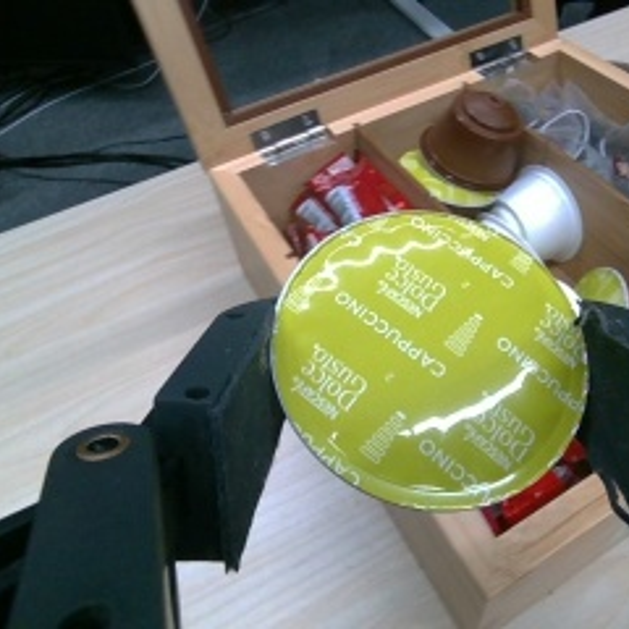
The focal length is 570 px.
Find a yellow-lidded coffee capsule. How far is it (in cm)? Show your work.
Pixel: (431, 357)
Edge pixels: (273, 360), (585, 360)
Size in the image = 585 − 273 = 312 px
Real size ≈ 4.7 cm
Distance = focal length × real size / size in the image = 570 × 4.7 / 312 = 8.6 cm
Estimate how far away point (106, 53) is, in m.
1.87
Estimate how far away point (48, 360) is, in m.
0.31
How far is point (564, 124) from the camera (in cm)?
30.4
